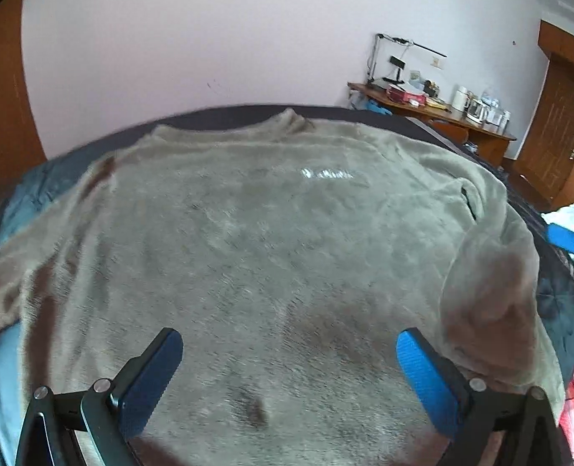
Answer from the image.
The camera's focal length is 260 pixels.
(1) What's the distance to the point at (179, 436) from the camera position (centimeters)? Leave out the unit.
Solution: 10.2
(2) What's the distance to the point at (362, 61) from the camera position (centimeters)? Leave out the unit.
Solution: 142.3
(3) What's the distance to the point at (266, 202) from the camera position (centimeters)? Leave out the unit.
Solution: 25.8
